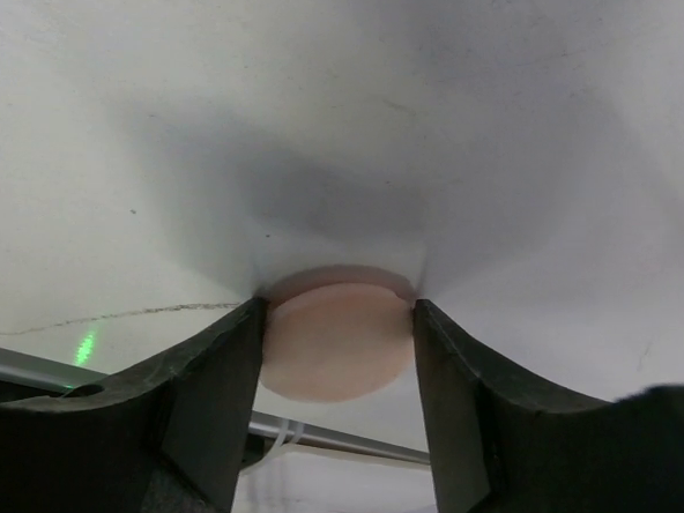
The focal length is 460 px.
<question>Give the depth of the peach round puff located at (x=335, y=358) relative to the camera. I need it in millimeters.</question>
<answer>The camera is 149 millimetres from the peach round puff located at (x=335, y=358).</answer>
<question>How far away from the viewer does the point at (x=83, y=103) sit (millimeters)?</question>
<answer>Close to 89 millimetres.</answer>
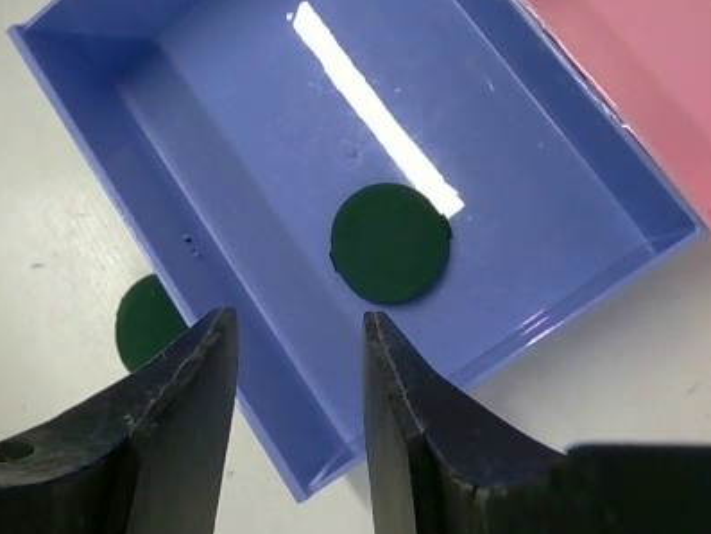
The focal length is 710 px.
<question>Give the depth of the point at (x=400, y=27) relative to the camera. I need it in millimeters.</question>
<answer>The camera is 321 millimetres from the point at (x=400, y=27).</answer>
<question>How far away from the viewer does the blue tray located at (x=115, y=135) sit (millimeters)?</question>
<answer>Close to 304 millimetres.</answer>
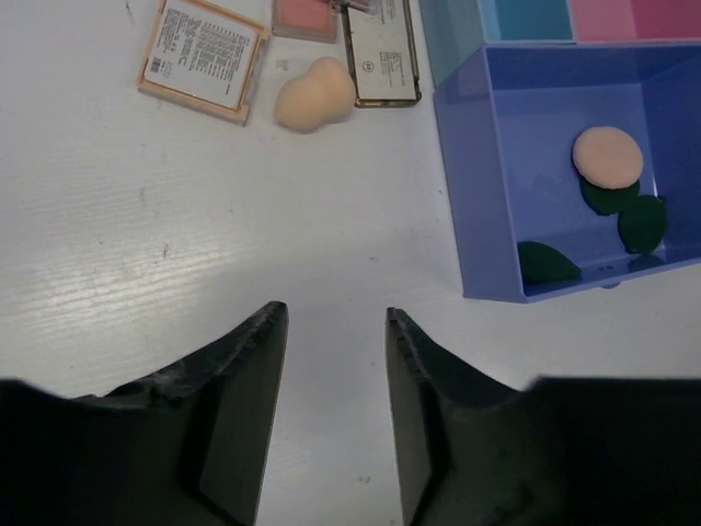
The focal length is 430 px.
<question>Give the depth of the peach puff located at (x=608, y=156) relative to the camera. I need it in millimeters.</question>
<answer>The camera is 359 millimetres from the peach puff located at (x=608, y=156).</answer>
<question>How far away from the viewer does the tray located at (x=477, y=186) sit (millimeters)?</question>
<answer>Close to 299 millimetres.</answer>
